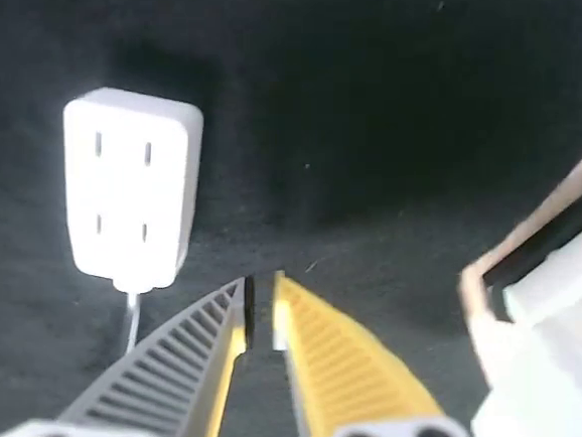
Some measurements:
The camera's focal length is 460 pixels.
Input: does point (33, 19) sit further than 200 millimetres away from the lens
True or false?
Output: False.
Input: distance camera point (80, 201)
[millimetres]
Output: 119 millimetres.
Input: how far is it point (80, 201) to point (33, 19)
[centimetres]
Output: 5.2 centimetres.
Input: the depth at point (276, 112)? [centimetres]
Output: 13.0 centimetres.
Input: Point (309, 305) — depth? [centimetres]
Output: 11.5 centimetres.
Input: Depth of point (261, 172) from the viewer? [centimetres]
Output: 13.8 centimetres.
